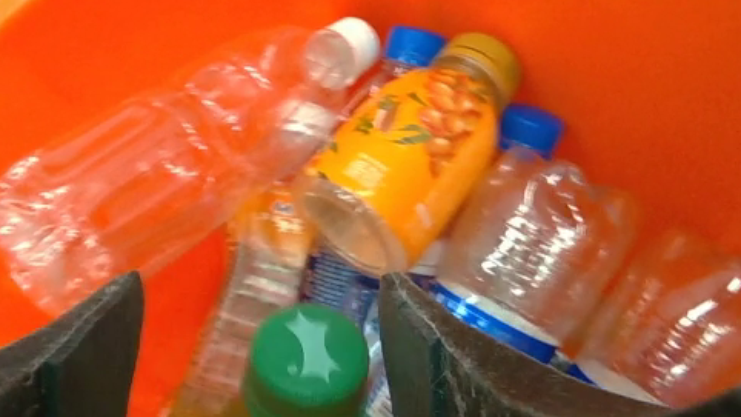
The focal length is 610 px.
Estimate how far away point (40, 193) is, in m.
0.232
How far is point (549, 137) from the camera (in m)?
0.268
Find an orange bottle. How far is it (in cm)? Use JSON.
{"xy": [398, 166], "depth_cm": 23.9}
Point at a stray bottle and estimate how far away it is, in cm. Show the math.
Position in the image: (122, 196)
Edges: (160, 94), (228, 217)
Span in pixels = √((228 - 160)² + (217 - 94)²) = 141 px
Actual span ≈ 6.1 cm
Depth = focal length · actual span / span in pixels = 610 · 6.1 / 141 = 26.4 cm
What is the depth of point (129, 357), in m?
0.137
